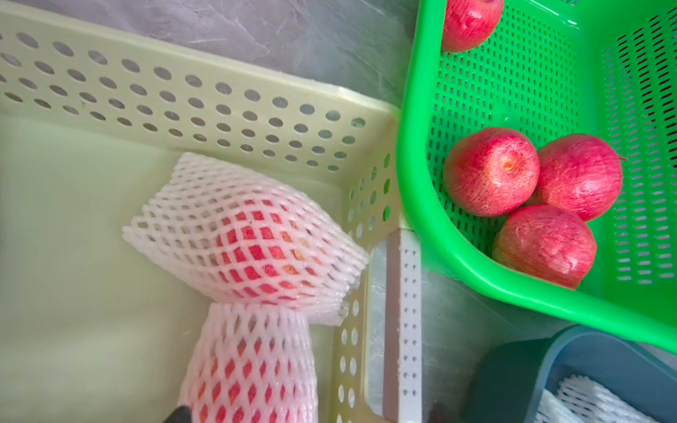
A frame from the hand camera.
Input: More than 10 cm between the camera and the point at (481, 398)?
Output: Yes
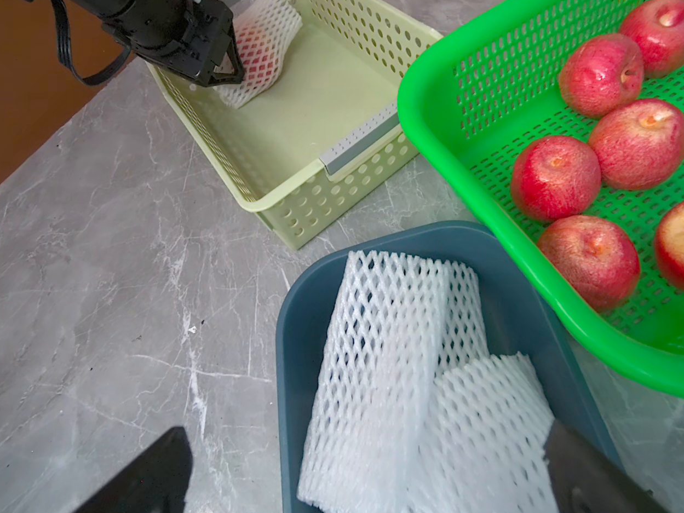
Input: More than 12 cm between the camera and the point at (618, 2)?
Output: Yes
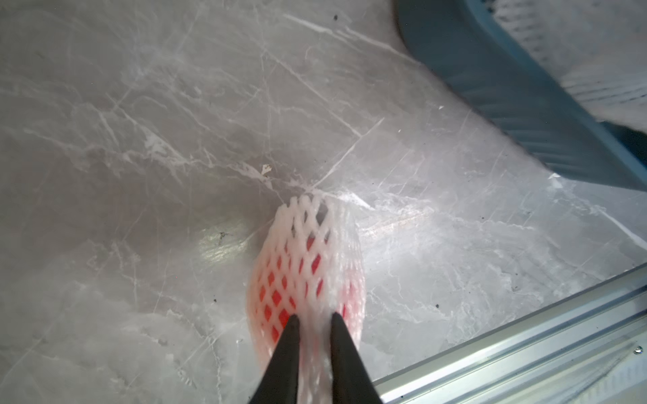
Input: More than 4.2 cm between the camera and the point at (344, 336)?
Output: Yes
